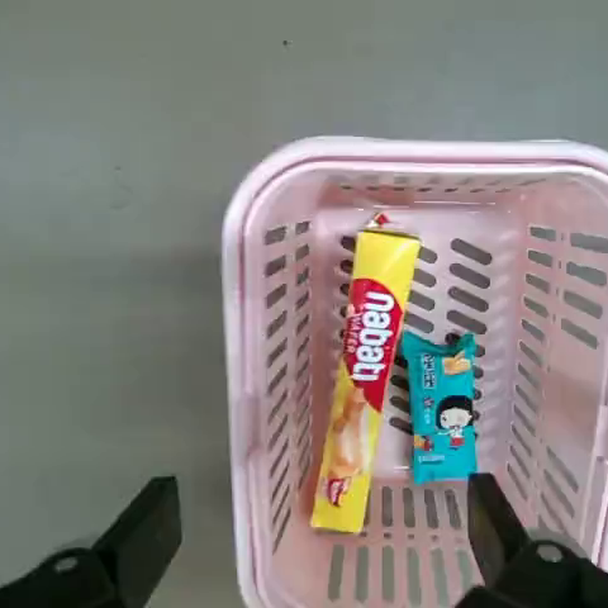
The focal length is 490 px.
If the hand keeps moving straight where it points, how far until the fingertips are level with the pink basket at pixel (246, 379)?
About 85 mm.
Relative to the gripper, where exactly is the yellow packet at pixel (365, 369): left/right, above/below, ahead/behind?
14 mm to the right, 1 mm up and 139 mm forward.
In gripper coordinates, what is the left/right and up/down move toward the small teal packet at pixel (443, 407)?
Shift 73 mm to the right and 43 mm down.
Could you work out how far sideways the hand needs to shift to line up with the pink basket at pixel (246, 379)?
About 45 mm to the left, I think.
